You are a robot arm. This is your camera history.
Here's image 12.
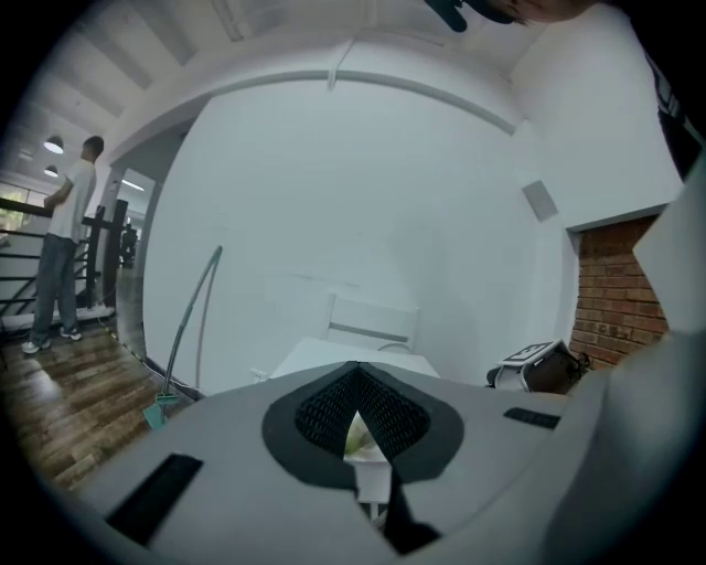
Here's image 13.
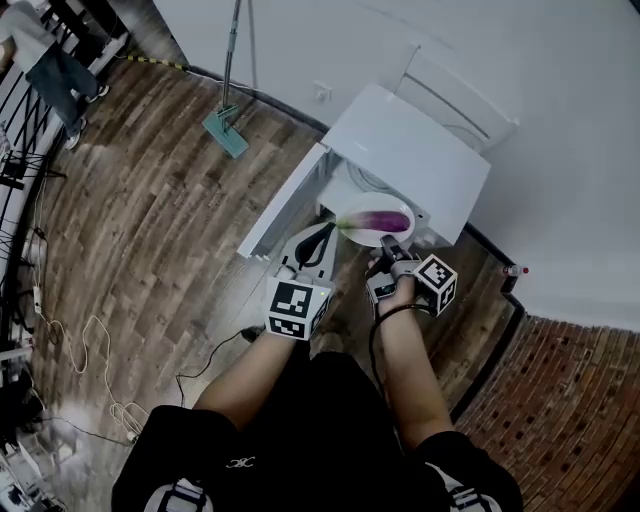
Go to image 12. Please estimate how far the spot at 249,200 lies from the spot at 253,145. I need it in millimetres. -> They're about 331 millimeters apart.
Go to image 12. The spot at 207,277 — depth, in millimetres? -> Estimated at 608 millimeters.
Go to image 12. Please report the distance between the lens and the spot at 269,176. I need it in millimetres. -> It's about 624 millimeters away.
